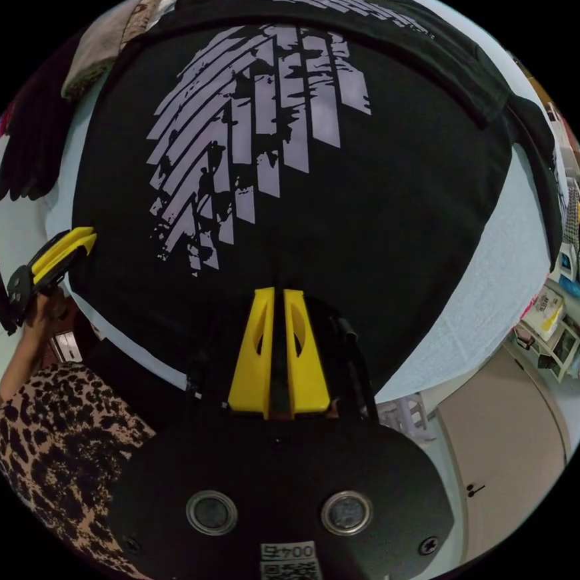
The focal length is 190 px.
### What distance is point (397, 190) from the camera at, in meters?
About 0.128 meters

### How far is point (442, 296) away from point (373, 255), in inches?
About 3.6 inches

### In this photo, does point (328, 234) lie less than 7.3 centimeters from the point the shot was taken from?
No

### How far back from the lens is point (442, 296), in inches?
About 6.0 inches

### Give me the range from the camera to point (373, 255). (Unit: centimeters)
About 15.2 centimeters

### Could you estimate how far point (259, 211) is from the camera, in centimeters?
About 15.3 centimeters

